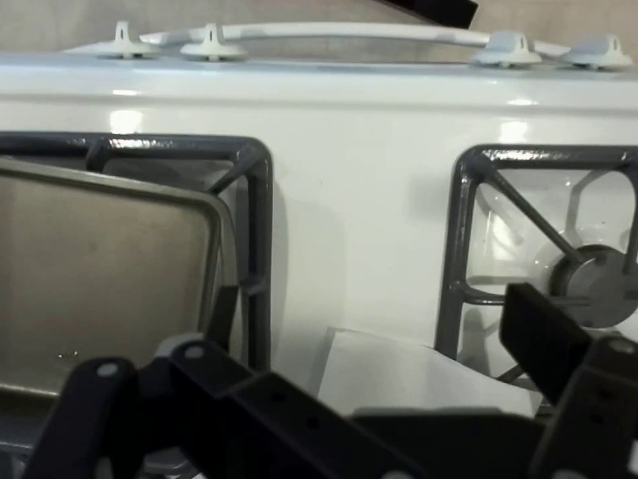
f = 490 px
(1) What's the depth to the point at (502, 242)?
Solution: 42.8 cm
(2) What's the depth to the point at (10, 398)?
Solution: 37.2 cm
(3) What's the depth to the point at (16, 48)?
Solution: 123.9 cm
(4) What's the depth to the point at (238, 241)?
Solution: 40.5 cm
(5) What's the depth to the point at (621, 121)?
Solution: 38.2 cm
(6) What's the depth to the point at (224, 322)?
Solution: 13.0 cm
